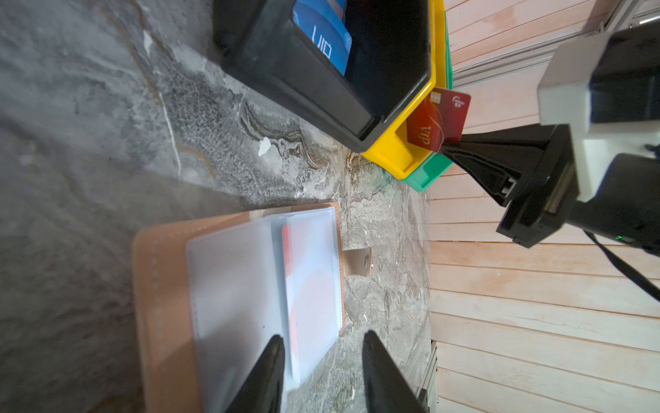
(1) How far does the credit card at (437, 120) lie from the point of view of this shot? Round it.
Solution: Approx. 21 centimeters
(2) How far does the surface at (132, 220) lie from the point of view of this shot? Round it.
Solution: Approx. 8 centimeters
(3) How far does the holder at (160, 285) lie from the point of view of this shot? Round it.
Solution: Approx. 8 centimeters
(4) How far does the surface at (546, 262) lie from the point of view of this shot? Round it.
Solution: Approx. 58 centimeters
(5) How far does the surface at (573, 304) lie from the point of view of this shot? Round it.
Solution: Approx. 55 centimeters
(6) How far does the surface at (111, 288) lie from the point of view of this shot? Round it.
Solution: Approx. 8 centimeters
(7) Depth of the surface at (362, 233) from the viewer? Round it.
Solution: Approx. 25 centimeters
